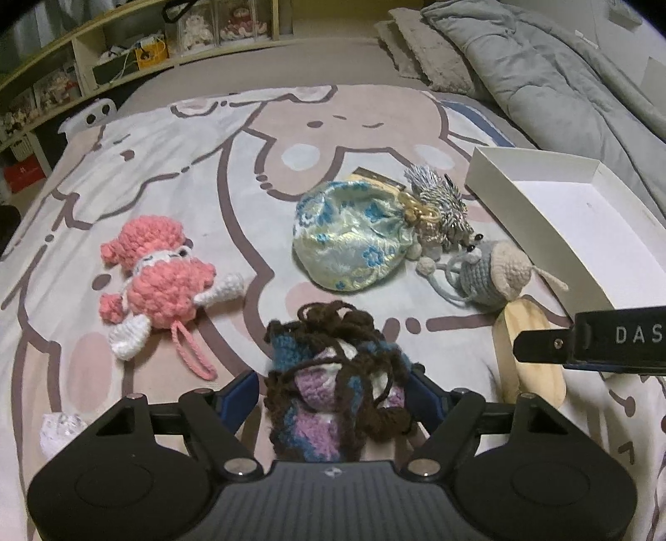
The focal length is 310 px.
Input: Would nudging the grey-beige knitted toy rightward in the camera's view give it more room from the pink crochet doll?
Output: yes
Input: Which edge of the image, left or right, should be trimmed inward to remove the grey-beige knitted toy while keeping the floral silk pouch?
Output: right
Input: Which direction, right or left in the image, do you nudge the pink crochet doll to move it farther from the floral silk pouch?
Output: left
